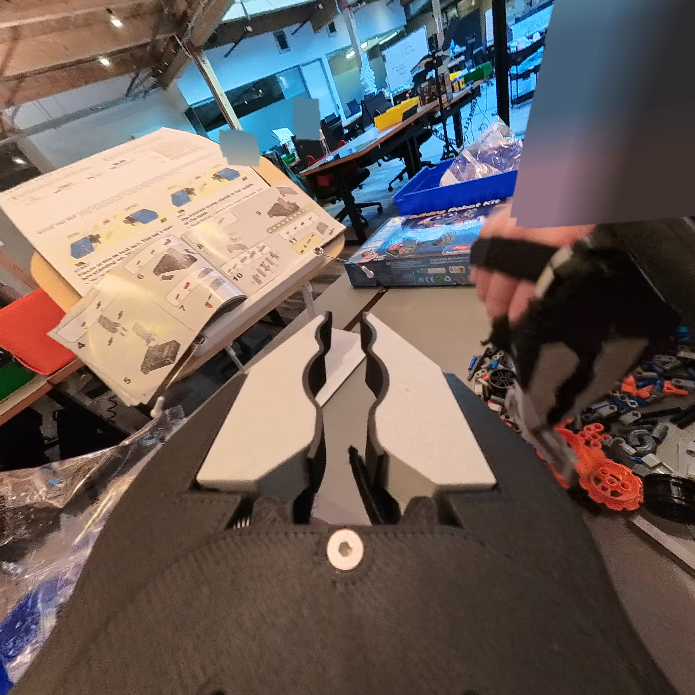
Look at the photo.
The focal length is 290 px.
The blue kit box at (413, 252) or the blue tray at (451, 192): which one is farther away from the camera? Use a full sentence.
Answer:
Comparing the blue tray at (451, 192) and the blue kit box at (413, 252), the more distant object is the blue tray.
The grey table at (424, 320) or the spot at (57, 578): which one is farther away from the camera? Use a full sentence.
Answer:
Comparing the spot at (57, 578) and the grey table at (424, 320), the more distant object is the grey table at (424, 320).
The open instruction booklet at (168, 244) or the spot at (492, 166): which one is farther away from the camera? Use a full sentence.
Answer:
Comparing the spot at (492, 166) and the open instruction booklet at (168, 244), the more distant object is the spot at (492, 166).
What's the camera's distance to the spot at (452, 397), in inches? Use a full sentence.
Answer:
From the lens, the spot at (452, 397) is about 3.4 in away.
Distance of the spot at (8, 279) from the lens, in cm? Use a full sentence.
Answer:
Measured from the camera, the spot at (8, 279) is 472.8 cm away.
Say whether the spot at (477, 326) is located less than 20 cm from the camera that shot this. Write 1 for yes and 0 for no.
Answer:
0
